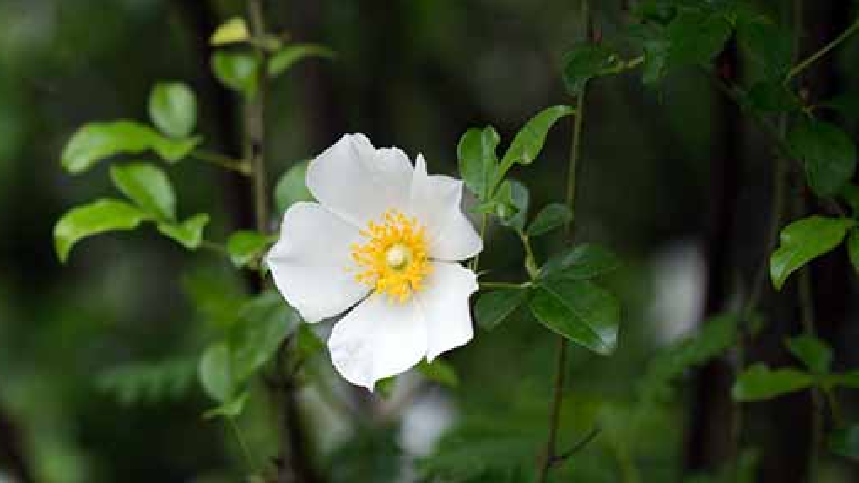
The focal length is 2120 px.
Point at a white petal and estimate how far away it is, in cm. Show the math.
Location: (316, 262)
Opposite edges: (302, 201), (326, 318)
Apparent span = sqrt((326 - 302)^2 + (318 - 201)^2) = 119 px
Actual span ≈ 3.5 cm
Depth = focal length * actual span / apparent span = 2120 * 3.5 / 119 = 62.4 cm
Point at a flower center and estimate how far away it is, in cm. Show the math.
Location: (394, 255)
Opposite edges: (392, 210), (394, 299)
Apparent span = sqrt((394 - 392)^2 + (299 - 210)^2) = 89 px
Actual span ≈ 2.6 cm
Depth = focal length * actual span / apparent span = 2120 * 2.6 / 89 = 61.9 cm
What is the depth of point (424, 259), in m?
0.620
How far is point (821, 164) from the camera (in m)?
0.595
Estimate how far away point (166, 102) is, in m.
0.701
